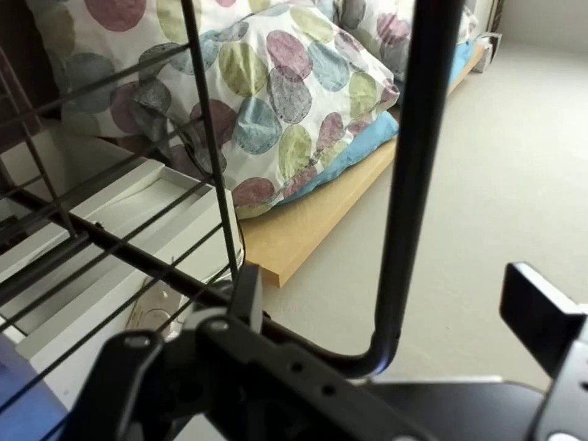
[request] Give me the depth of the surface at 441,264. (Unit: mm)
[reply] 1270mm.
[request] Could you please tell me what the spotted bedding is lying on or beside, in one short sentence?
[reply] The spotted bedding is lying on a blue layer over a light wooden bed frame.
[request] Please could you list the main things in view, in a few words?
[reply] Spotted bedding, wooden bed frame, black wire rack, white boxes, pale floor, black gripper parts
[request] is the rail at pixel 419,159 further away than 80mm from cam
True or false?
[reply] True.
[request] the depth at the surface at 359,195 (mm)?
[reply] 1338mm.
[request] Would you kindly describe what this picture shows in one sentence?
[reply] A tilted view from a gripper camera shows a black wire rack in front of a low wooden bed with colourful spotted bedding, with white tray-like boxes to the left and a pale floor to the right.
